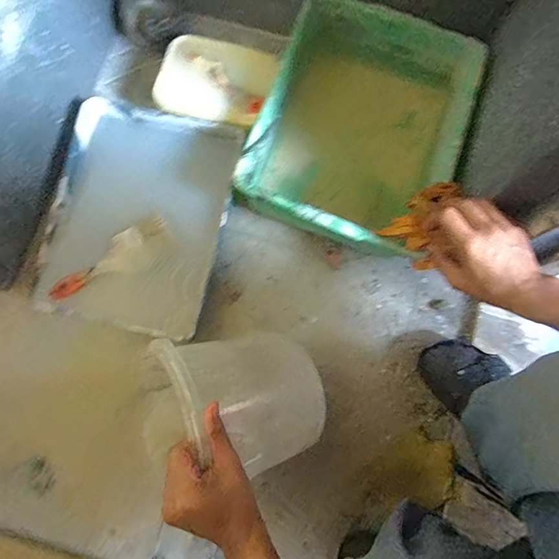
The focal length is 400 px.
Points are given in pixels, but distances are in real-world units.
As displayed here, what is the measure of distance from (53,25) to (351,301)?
0.654 m

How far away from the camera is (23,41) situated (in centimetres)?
59.1

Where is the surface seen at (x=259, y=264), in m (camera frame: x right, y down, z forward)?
(-0.035, -0.026, 0.717)

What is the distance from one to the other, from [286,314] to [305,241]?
0.135 m

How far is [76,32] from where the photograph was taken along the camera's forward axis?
676 mm

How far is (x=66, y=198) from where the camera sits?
0.680 m

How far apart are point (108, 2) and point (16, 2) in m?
0.179

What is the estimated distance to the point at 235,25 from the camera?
2.595 ft

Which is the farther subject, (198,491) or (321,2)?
(321,2)

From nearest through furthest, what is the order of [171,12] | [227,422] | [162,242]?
[227,422] < [162,242] < [171,12]

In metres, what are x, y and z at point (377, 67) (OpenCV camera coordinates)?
(0.174, -0.376, 0.715)

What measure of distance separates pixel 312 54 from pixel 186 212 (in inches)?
14.16

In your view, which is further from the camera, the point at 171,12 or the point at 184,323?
the point at 171,12

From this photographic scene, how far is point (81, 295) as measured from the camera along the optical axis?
639mm

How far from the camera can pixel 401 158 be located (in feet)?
2.407

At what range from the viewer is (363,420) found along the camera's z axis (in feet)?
2.197

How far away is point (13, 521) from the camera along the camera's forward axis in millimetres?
682

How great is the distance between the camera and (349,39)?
707mm

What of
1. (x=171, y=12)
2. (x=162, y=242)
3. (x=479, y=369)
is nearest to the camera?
(x=479, y=369)

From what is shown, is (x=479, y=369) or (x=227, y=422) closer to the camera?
(x=227, y=422)

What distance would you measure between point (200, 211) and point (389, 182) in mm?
353

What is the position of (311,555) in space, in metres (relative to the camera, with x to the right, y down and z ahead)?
(0.049, 0.421, 0.614)

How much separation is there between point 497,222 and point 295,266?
0.333 metres
